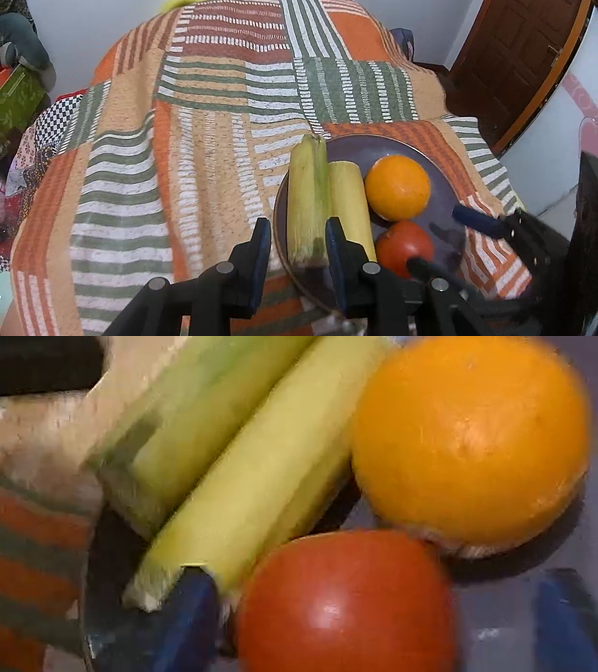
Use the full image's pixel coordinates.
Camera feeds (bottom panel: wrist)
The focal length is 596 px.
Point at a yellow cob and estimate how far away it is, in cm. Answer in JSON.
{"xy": [258, 490], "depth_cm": 15.5}
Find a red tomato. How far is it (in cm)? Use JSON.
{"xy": [347, 632], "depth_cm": 11.3}
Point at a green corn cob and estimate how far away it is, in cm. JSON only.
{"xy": [220, 385], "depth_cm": 17.1}
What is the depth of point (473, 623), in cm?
14.7
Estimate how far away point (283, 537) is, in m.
0.15
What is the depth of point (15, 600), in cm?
16.6
